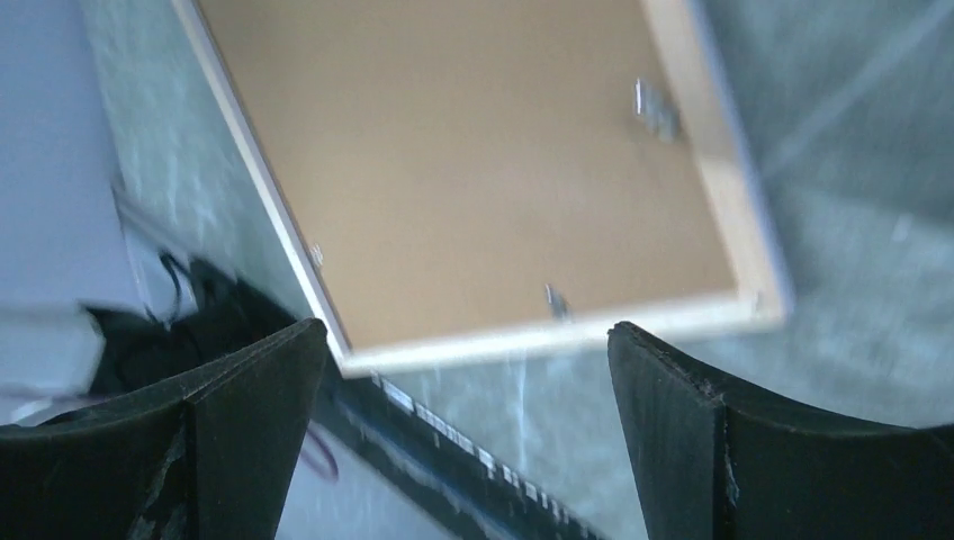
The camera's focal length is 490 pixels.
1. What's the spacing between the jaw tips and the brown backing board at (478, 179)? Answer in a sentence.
Distance from the claw tips to the brown backing board at (478, 179) is estimated at 0.150 m.
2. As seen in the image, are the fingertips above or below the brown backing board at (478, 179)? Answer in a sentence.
The fingertips appear below the brown backing board at (478, 179) in the image.
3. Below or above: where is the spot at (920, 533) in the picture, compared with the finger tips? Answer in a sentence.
The spot at (920, 533) appears below the finger tips in the picture.
